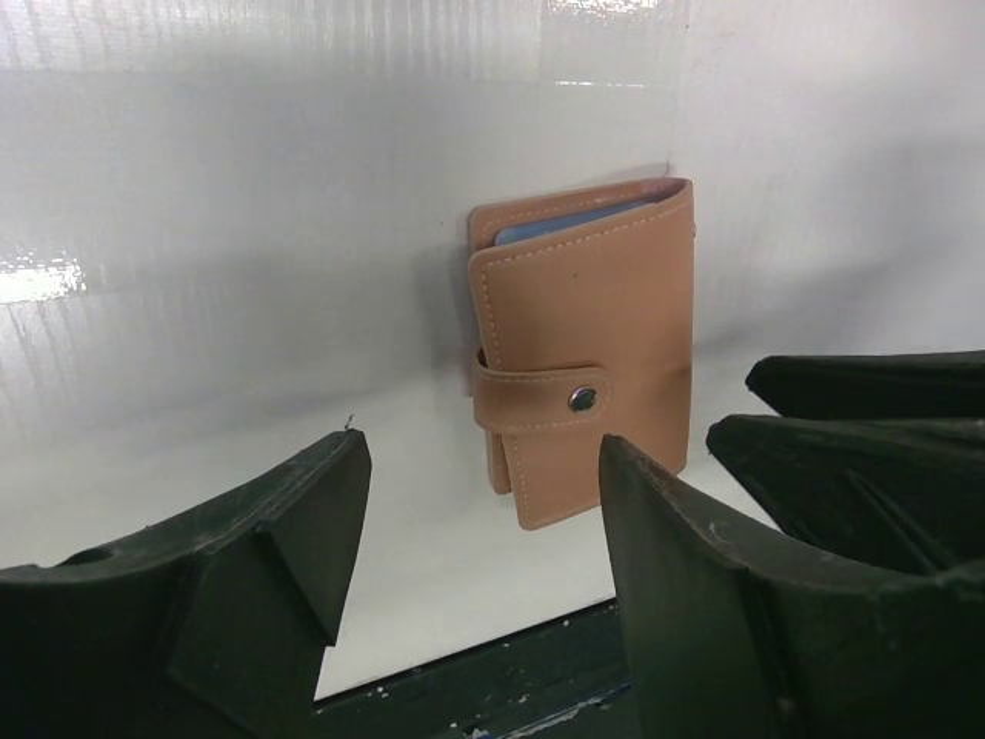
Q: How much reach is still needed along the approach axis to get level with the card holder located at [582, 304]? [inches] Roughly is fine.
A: Roughly 2 inches ahead of the tips.
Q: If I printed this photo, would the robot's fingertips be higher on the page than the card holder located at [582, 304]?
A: No.
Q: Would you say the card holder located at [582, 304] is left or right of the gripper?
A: Right!
